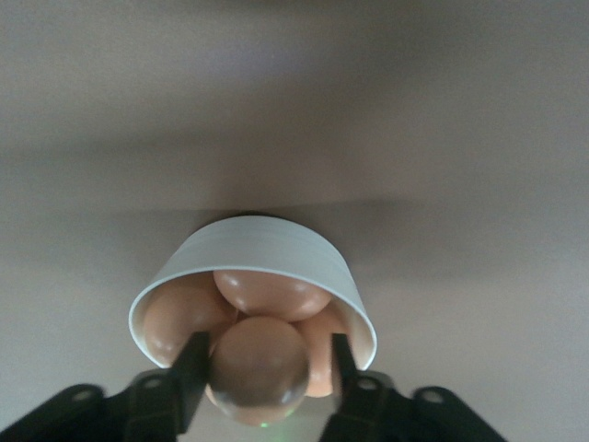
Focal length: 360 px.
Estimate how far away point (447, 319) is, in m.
0.23
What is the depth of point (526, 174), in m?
0.16
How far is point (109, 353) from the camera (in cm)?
28.0
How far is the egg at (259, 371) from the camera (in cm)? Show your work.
Physical size ~ 4.0 cm
Edges: (211, 366), (308, 376)
Size in the image = sqrt((308 - 211)**2 + (376 - 366)**2) = 98 px
Depth = focal length * physical size / size in the image = 360 * 4.0 / 98 = 14.7 cm
